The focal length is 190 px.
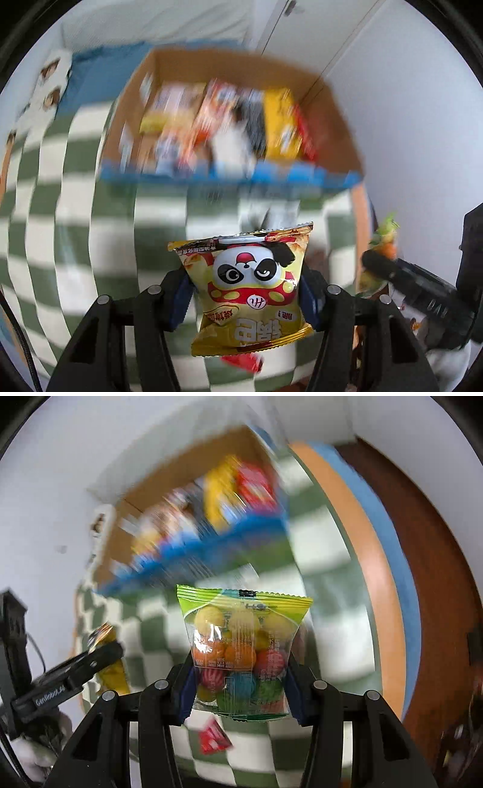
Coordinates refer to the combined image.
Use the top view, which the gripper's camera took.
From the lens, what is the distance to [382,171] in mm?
1292

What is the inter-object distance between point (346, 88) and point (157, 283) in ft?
6.934

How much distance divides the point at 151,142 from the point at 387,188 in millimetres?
1746

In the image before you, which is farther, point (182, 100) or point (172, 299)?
point (182, 100)

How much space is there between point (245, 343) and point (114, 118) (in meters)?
0.235

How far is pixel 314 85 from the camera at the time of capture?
0.304 m

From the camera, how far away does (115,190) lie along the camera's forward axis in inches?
9.22

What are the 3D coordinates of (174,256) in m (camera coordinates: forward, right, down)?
(0.243, -0.096, 0.073)

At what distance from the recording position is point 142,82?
0.195m

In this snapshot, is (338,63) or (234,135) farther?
(338,63)

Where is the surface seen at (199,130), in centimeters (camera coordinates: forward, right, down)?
(26.6, -6.6, -11.6)

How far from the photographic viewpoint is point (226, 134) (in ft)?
0.911

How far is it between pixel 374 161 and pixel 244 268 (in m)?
1.800

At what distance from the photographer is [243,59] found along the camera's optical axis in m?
0.249

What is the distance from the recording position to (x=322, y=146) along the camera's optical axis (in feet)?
1.036

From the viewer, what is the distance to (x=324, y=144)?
1.022 ft

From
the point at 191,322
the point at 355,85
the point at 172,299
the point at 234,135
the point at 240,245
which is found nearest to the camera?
the point at 172,299
